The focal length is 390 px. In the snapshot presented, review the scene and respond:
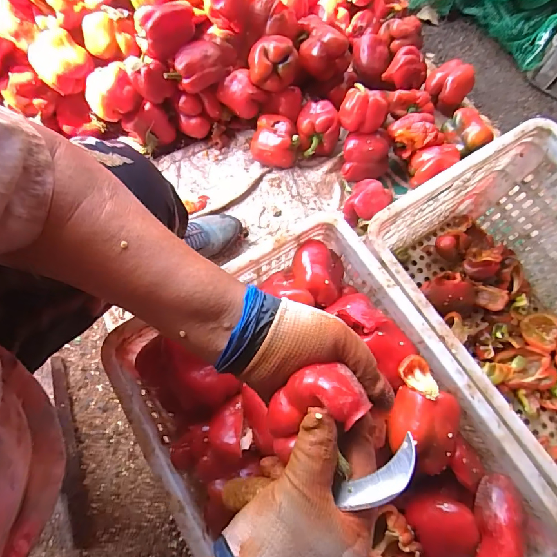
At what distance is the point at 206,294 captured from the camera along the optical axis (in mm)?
287

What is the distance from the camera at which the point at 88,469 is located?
0.690 m

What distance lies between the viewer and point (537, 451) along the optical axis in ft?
1.452

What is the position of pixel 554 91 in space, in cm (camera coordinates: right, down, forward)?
(67.2, -45.4, 94.1)

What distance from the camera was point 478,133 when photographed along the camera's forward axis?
2.687ft

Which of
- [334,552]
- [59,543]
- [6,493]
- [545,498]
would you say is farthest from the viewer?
[59,543]

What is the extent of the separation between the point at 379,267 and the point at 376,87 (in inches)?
22.34

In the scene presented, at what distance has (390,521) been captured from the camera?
465 mm

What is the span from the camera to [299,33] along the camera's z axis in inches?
33.66

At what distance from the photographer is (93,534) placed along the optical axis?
0.657 m

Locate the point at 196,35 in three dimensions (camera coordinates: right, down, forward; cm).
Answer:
(-17.2, -51.4, 81.5)

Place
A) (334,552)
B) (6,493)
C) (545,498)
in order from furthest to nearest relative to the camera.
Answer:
(545,498), (6,493), (334,552)

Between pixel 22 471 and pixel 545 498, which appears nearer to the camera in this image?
pixel 22 471

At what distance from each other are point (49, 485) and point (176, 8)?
0.800 metres

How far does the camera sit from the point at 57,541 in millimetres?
651

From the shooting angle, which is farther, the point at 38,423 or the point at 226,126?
the point at 226,126

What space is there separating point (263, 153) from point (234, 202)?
12.2 cm

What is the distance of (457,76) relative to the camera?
0.841 m

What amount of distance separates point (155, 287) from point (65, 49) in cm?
72.4

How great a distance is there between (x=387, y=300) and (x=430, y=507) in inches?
9.81

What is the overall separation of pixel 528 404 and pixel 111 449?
76.6cm

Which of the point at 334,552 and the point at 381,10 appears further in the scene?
the point at 381,10

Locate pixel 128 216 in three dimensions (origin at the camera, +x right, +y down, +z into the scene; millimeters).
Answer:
(-110, -46, 285)
